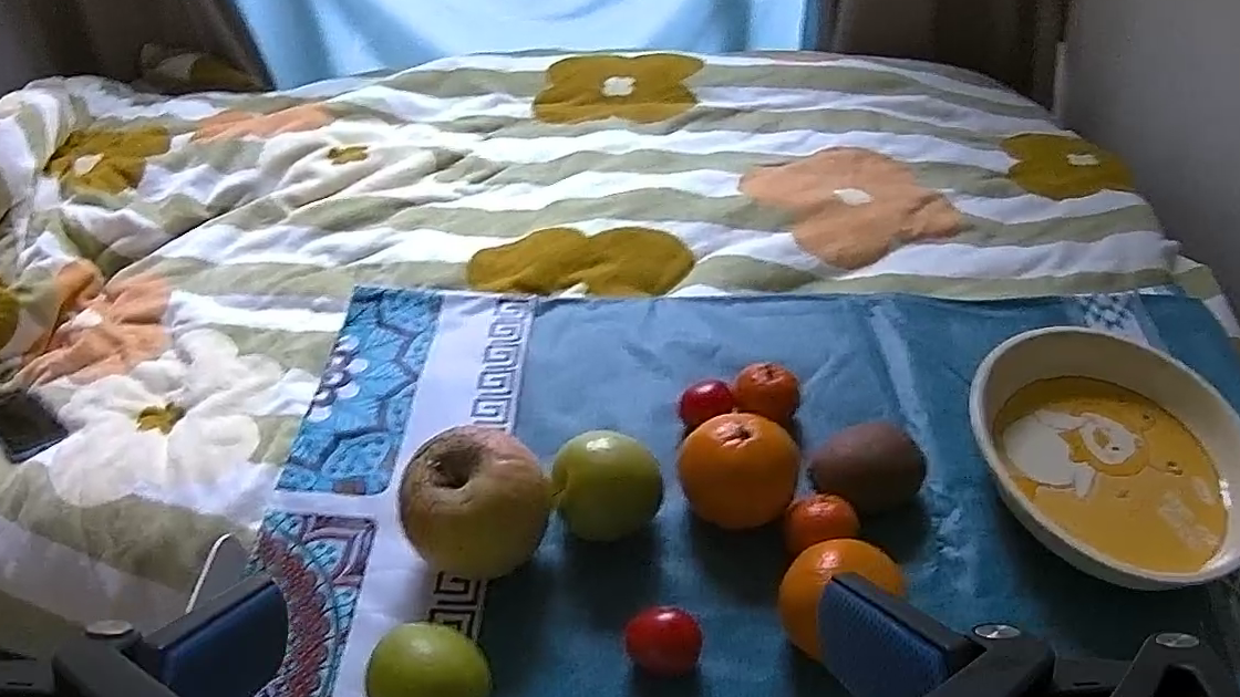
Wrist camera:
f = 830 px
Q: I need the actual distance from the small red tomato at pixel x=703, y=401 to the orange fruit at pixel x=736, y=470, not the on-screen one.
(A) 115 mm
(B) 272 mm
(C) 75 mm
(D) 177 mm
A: (C)
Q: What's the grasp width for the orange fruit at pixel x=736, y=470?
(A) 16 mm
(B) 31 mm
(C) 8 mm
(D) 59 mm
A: (D)
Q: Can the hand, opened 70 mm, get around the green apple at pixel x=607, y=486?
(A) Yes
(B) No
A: (A)
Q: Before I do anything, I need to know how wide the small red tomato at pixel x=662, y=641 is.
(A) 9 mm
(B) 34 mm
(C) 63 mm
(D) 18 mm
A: (B)
